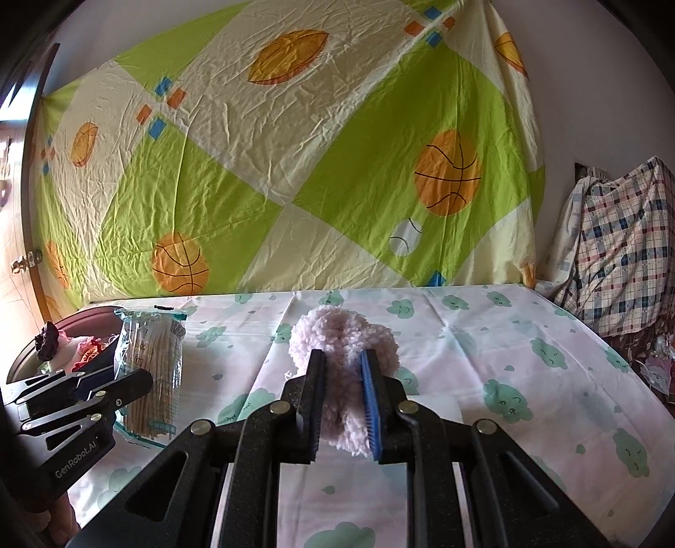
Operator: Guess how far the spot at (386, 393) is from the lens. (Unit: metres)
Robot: 0.083 m.
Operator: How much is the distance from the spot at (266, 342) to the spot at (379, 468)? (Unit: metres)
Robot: The distance is about 0.225 m.
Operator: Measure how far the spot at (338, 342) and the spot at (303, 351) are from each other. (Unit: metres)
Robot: That's roughly 0.019 m.
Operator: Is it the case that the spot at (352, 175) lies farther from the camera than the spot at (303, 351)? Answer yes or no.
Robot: yes
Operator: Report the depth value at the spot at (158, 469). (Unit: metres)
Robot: Its depth is about 0.042 m.
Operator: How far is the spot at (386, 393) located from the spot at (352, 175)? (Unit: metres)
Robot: Estimated: 0.404 m.
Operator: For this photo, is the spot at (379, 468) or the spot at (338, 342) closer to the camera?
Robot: The spot at (338, 342) is nearer.
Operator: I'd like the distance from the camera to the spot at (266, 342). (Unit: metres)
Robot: Roughly 0.332 m.
